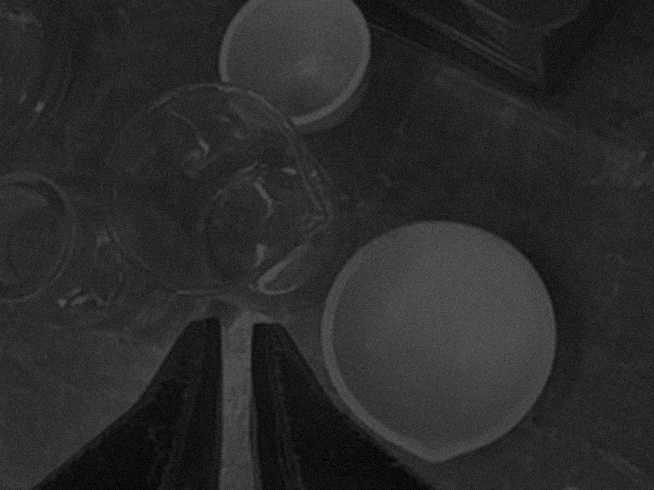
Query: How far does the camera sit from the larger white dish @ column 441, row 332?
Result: 29.2 centimeters
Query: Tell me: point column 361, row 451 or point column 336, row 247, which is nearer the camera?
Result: Point column 361, row 451
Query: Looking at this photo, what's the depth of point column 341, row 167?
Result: 31.7 centimeters
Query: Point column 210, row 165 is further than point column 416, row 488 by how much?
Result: 20.5 centimeters
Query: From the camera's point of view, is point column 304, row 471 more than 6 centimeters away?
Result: Yes
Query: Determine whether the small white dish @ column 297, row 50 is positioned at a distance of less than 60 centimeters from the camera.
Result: Yes
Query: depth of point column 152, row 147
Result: 29.4 centimeters
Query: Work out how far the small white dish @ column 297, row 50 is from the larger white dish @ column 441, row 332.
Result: 10.0 centimeters
